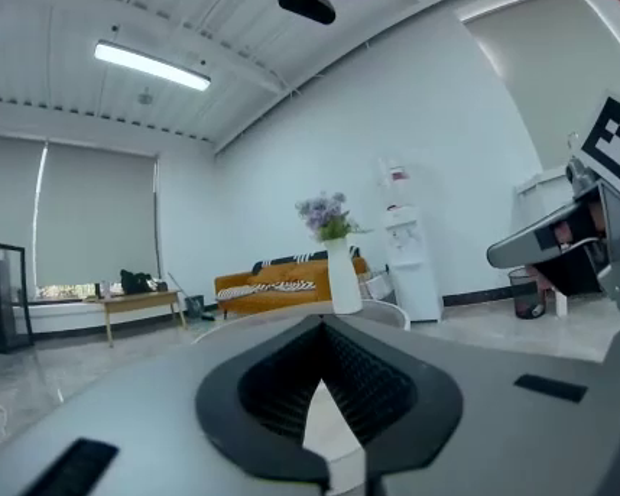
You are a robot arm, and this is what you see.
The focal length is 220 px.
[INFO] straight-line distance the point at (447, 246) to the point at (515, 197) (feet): 2.2
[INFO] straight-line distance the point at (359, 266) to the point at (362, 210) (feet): 1.8
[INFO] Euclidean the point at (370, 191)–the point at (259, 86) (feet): 6.7
